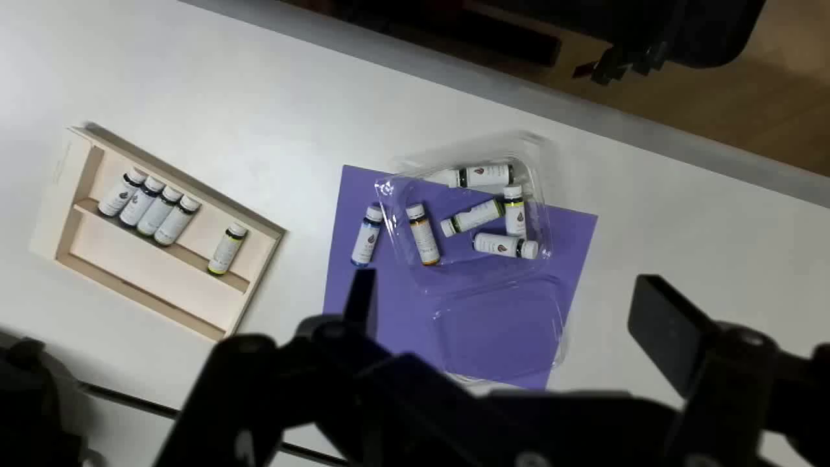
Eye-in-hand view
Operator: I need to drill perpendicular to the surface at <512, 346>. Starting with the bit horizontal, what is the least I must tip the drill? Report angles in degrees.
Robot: 89
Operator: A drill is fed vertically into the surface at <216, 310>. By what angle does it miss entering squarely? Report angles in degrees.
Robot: 1
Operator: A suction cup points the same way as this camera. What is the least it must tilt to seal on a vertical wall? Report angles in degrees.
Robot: 74
